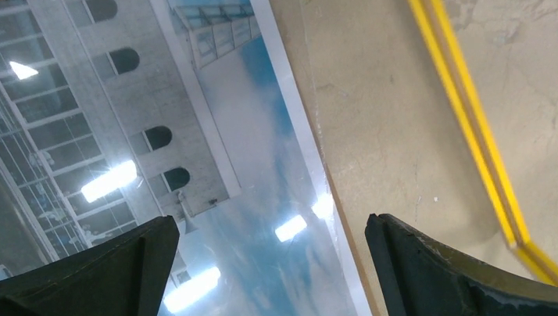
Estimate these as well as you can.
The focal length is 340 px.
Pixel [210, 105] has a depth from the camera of 270 millimeters.
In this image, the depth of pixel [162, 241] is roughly 133 millimeters.
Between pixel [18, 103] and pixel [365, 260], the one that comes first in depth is pixel [18, 103].
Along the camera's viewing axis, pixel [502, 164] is 371 millimeters out.
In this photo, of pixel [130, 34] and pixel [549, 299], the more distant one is pixel [130, 34].
